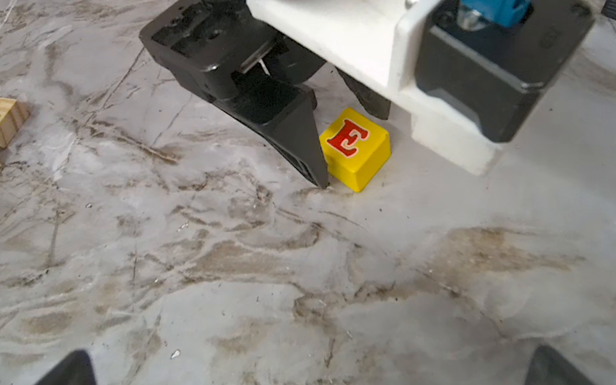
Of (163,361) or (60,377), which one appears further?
(163,361)

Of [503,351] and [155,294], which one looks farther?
[155,294]

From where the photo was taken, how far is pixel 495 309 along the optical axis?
198mm

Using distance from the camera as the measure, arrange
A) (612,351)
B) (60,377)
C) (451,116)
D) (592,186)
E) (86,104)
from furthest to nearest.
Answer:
1. (86,104)
2. (592,186)
3. (612,351)
4. (451,116)
5. (60,377)

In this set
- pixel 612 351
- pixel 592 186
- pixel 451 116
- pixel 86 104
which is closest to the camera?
pixel 451 116

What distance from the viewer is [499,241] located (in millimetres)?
210

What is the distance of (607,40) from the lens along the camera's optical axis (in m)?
0.247

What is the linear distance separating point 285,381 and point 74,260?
0.434 ft

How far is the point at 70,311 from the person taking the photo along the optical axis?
239mm

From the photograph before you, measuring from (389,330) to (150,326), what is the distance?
111mm

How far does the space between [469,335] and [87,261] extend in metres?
0.193

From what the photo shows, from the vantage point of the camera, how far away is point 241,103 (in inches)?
6.57

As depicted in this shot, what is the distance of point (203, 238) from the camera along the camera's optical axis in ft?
0.796

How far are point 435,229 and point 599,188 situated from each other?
0.255 ft

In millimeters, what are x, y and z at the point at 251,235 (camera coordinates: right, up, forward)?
(-29, -19, 238)

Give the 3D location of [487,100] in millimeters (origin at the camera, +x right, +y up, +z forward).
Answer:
(43, 21, 105)

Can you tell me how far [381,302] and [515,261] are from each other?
2.41 inches

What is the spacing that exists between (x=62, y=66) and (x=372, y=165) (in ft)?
0.835

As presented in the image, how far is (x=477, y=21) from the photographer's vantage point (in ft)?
0.329

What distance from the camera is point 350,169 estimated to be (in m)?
0.221

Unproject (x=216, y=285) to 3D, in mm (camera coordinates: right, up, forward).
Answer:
(-44, -40, 229)

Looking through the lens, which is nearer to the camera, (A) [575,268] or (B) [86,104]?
(A) [575,268]

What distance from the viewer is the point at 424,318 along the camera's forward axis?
0.203m
